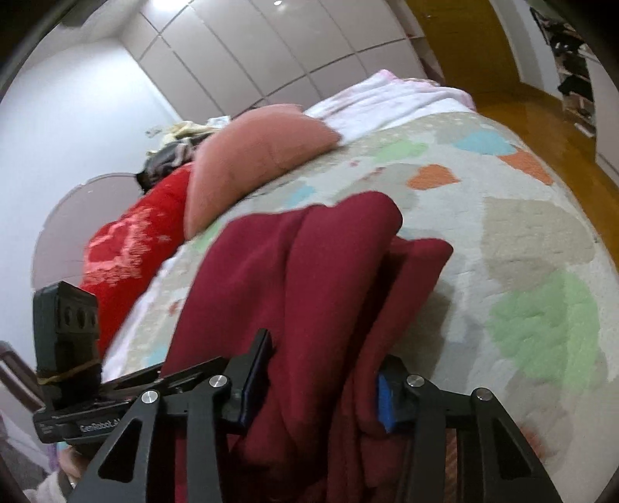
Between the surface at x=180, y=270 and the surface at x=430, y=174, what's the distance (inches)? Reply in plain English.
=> It comes to 20.5 in.
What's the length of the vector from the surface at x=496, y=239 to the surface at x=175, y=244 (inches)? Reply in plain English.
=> I'd say 28.7 in.
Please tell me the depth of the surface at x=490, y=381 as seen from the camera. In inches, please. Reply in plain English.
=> Roughly 4.1 in from the viewpoint.
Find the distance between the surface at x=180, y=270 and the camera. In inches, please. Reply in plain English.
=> Estimated at 19.5 in.
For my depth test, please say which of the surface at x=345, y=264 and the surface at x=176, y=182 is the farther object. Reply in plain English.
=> The more distant is the surface at x=176, y=182.
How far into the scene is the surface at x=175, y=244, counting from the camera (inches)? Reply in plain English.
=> 24.5 in from the camera.
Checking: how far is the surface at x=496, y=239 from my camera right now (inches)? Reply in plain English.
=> Estimated at 6.1 in.
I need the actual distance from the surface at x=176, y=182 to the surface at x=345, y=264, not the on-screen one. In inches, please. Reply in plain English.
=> My estimate is 30.5 in.
